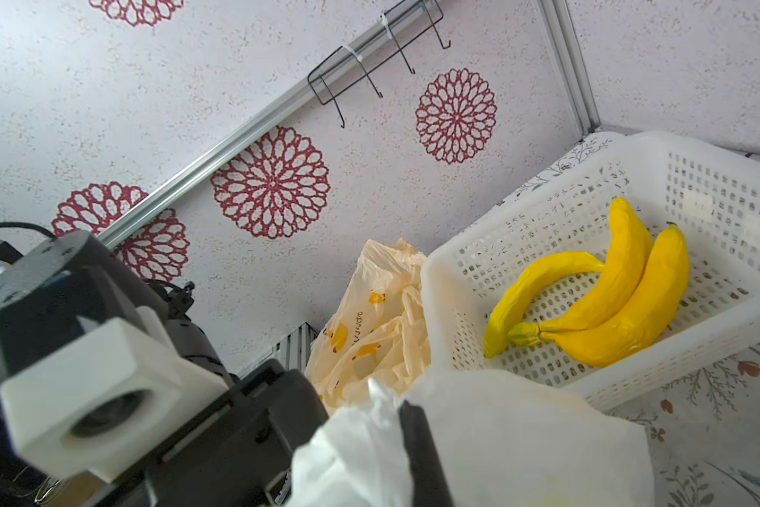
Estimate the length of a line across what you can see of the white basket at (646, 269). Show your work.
True size ≈ 26.3 cm
Edges: (594, 154), (692, 371)
Size in pixels = √((692 − 594)² + (371 − 154)²) = 238 px
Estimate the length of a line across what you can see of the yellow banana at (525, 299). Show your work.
True size ≈ 16.7 cm
Edges: (484, 334), (584, 252)
Size in pixels = √((584 − 484)² + (334 − 252)²) = 129 px
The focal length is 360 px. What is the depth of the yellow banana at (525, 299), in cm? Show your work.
Distance = focal length × true size ÷ size in pixels = 360 × 16.7 ÷ 129 = 46.6 cm
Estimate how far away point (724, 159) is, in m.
0.356
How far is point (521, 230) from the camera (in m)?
0.507
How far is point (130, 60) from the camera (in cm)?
54.9
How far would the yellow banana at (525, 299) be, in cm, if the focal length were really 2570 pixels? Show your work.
Distance = focal length × true size ÷ size in pixels = 2570 × 16.7 ÷ 129 = 332.7 cm
